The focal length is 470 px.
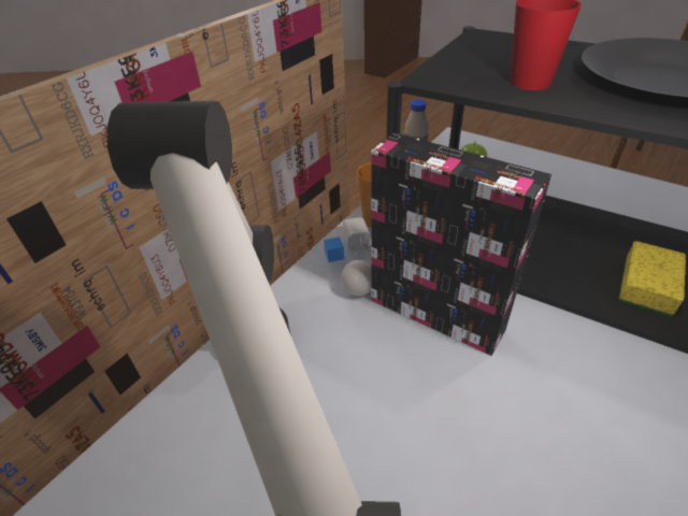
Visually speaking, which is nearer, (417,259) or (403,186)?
(403,186)

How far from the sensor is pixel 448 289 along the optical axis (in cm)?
63.2

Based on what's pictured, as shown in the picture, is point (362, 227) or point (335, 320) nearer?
point (335, 320)

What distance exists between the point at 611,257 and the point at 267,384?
0.696 meters

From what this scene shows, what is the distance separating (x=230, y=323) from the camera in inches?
12.85

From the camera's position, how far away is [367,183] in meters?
0.818

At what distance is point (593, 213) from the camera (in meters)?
0.880

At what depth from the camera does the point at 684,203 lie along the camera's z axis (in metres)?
0.909

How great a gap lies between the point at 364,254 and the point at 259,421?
1.794ft

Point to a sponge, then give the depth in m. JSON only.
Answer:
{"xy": [654, 278], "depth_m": 0.691}

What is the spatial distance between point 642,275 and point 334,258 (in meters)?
0.477

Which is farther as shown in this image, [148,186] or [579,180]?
[579,180]

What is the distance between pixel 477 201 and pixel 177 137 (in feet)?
1.064

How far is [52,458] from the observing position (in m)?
0.944

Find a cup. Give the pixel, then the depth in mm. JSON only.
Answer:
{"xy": [540, 40], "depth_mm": 566}

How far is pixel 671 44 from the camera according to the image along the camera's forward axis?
663 mm

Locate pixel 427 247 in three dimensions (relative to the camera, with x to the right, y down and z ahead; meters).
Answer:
(0.109, -0.013, 0.611)

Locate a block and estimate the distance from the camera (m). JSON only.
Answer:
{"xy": [333, 249], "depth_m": 0.806}

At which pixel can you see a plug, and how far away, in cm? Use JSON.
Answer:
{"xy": [356, 233], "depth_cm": 82.1}

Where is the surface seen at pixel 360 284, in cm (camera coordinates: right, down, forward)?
(2.6, 4.1, 72.2)

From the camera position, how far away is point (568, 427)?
22.72 inches
